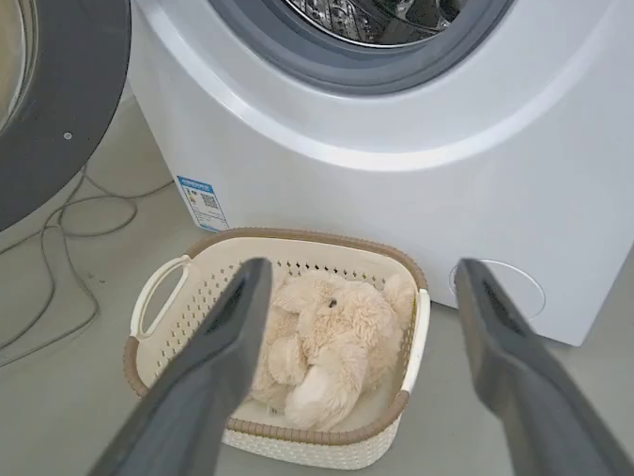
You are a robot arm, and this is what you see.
- Which is the more distant of the spot at pixel (183, 298) and the spot at pixel (458, 168)?
- The spot at pixel (183, 298)
- For this image, determine the depth of the door at pixel (65, 101). Answer in inches. Round it.
- 19 inches
- Tell me which of the spot at pixel (622, 122) and the machine at pixel (412, 175) is more distant from the lens.
- The machine at pixel (412, 175)
- Is the spot at pixel (255, 461) out past 8.5 inches from the camera? Write 1 for yes and 0 for no.
- 1
- Looking at this photo, what's the depth of the spot at pixel (321, 281) (inches)? Round it.
- 19 inches
- how far away is the spot at pixel (7, 71) from the camera in this shot
Answer in inches. Round it.
- 17 inches
- is the spot at pixel (286, 112) further away than 31 inches from cam
Write 1 for yes and 0 for no.
- 0
